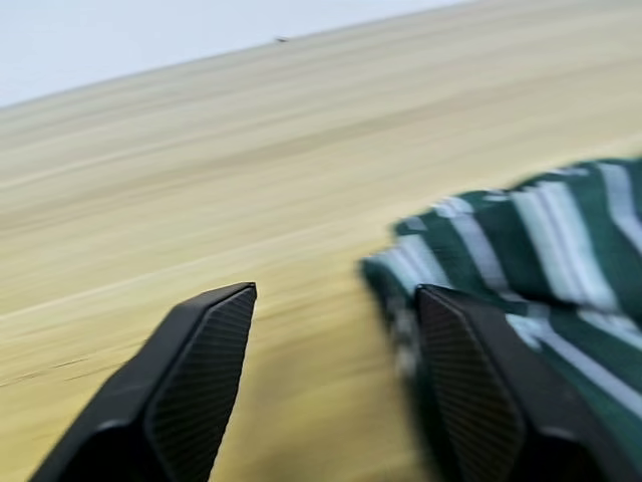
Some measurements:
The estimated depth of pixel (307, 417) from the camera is 11 centimetres.
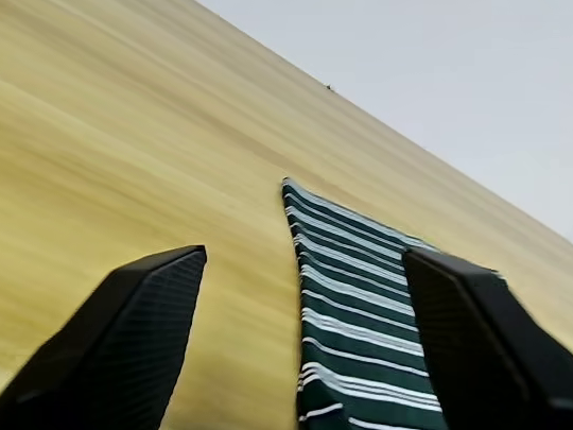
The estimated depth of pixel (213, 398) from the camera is 14 centimetres.
